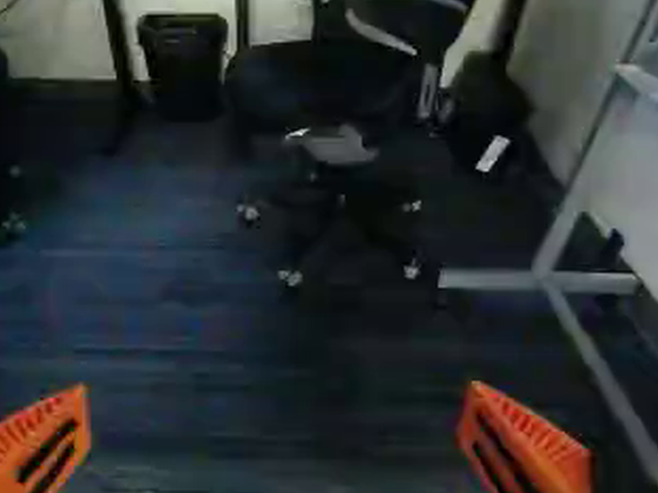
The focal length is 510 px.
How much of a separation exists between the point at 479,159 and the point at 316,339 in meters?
1.09

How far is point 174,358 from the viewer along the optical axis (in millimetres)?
1227

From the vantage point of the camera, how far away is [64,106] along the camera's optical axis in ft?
7.66

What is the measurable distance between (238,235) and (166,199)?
34.0 centimetres

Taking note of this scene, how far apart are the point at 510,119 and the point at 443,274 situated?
2.862ft

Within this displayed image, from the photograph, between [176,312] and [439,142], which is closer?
[176,312]

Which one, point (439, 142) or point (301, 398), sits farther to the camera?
point (439, 142)

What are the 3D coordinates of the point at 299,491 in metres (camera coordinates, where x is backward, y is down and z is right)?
(-0.996, 0.497, -0.062)

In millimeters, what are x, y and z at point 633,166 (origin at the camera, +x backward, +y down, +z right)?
(-1572, -222, 848)

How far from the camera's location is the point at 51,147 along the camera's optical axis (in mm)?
2022

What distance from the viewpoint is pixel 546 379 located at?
1303 millimetres

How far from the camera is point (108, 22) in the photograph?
2132 mm

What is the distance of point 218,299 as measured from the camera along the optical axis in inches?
55.45

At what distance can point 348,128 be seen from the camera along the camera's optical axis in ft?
4.38

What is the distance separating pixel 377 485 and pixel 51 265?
1.12m

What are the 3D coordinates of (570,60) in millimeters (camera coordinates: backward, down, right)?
(-1938, -644, 825)

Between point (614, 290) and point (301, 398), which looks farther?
point (614, 290)

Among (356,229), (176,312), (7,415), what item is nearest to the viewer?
(7,415)

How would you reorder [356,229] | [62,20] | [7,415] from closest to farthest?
1. [7,415]
2. [356,229]
3. [62,20]

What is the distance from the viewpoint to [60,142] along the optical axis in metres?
2.06

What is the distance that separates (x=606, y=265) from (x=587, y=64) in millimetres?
695

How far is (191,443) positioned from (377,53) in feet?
3.74

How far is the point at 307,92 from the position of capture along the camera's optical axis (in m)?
1.28
